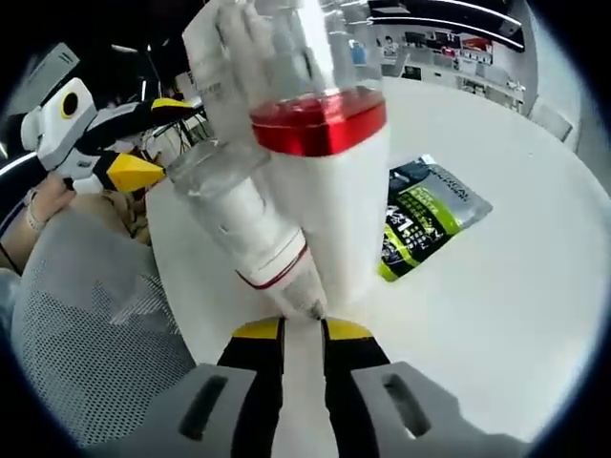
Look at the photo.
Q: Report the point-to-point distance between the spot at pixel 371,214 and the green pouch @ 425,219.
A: around 12.4 cm
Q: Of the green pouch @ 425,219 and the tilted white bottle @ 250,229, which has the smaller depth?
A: the tilted white bottle
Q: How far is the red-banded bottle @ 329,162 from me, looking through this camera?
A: around 4.8 cm
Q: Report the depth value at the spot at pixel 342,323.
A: around 9.7 cm
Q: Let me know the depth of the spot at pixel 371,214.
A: around 7.2 cm
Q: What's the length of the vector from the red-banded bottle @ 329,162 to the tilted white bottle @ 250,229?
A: around 3.1 cm
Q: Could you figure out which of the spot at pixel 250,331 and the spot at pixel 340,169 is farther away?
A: the spot at pixel 250,331
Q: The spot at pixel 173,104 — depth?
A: around 13.8 cm
